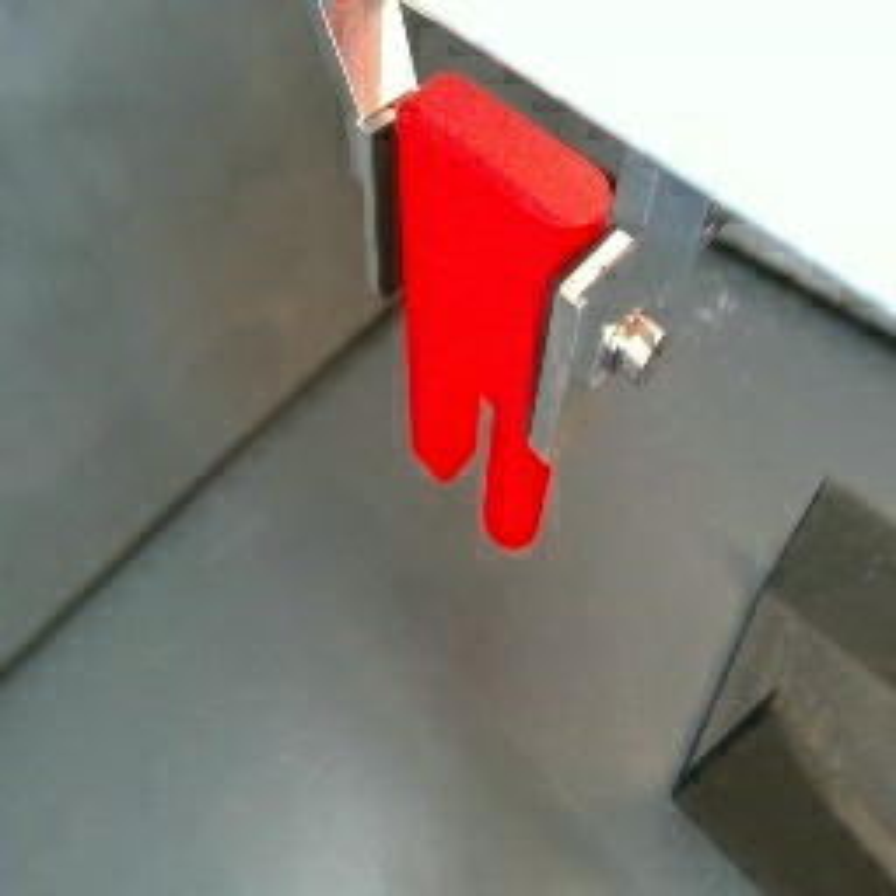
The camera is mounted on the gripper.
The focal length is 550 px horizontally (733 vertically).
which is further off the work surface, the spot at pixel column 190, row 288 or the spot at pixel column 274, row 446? the spot at pixel column 190, row 288
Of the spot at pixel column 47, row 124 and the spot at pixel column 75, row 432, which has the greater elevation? the spot at pixel column 47, row 124
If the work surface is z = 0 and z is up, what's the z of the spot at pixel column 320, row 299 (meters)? 0.024 metres
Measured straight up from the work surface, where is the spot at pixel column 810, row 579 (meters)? 0.016 metres
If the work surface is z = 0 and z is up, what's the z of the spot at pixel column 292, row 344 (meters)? 0.019 metres
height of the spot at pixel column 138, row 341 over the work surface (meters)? 0.047 metres
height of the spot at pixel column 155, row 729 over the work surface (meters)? 0.000 metres
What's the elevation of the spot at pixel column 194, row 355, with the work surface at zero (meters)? 0.035 metres
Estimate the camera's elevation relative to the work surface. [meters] 0.210 metres
